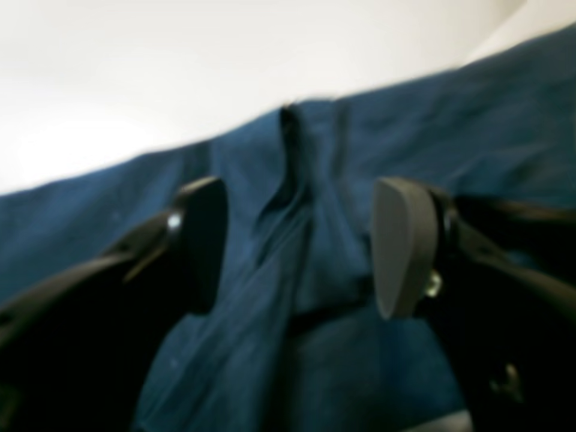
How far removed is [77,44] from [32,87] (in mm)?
37

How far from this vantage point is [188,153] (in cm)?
20.3

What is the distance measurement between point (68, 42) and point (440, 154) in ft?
0.82

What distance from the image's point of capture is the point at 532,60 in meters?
0.23

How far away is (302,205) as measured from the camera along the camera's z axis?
20.1cm

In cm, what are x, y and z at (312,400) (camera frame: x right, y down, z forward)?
(1.4, 10.5, 18.4)

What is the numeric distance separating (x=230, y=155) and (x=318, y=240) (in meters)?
0.07

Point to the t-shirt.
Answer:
(453,120)

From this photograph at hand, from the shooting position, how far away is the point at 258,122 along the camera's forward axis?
0.20 metres

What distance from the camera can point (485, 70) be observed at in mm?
227

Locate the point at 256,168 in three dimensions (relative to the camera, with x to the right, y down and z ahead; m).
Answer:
(-0.019, -0.029, 0.201)

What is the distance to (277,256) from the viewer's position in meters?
0.19

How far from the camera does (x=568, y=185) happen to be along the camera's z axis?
224mm

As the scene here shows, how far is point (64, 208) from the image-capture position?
0.628 ft

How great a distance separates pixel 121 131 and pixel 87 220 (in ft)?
0.18
